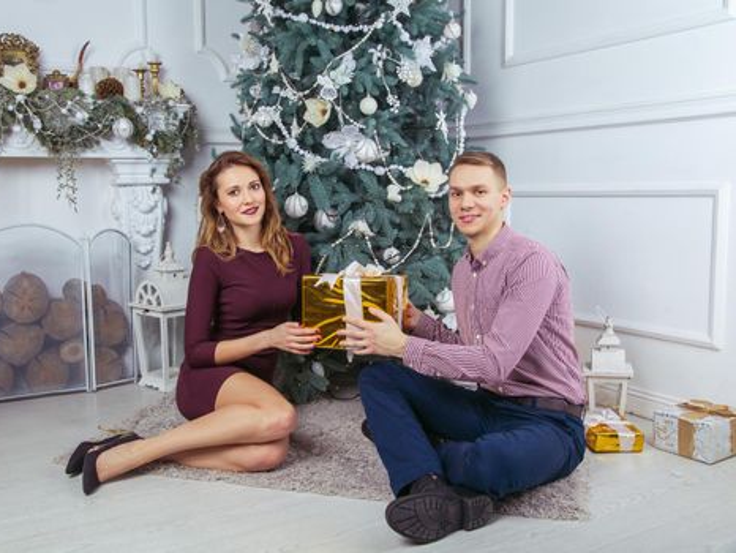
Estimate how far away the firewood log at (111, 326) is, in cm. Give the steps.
Opposite edges: (111, 300), (111, 347)
True size ≈ 19.9 cm
Apparent size = 347 - 300 = 47 px
Focal length ≈ 800 px
Depth = focal length · true size / apparent size = 800 · 19.9 / 47 = 338.7 cm
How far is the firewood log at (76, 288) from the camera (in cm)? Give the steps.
Opposite edges: (62, 287), (109, 299)
True size ≈ 19.7 cm
Apparent size = √((109 - 62)² + (299 - 287)²) = 49 px
Depth = focal length · true size / apparent size = 800 · 19.7 / 49 = 321.6 cm
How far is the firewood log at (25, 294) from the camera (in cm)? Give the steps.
Opposite edges: (25, 271), (25, 324)
True size ≈ 20.7 cm
Apparent size = 324 - 271 = 53 px
Depth = focal length · true size / apparent size = 800 · 20.7 / 53 = 312.5 cm
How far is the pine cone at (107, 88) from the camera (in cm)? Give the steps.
Opposite edges: (94, 87), (123, 87)
True size ≈ 12.0 cm
Apparent size = 123 - 94 = 29 px
Depth = focal length · true size / apparent size = 800 · 12.0 / 29 = 331.0 cm
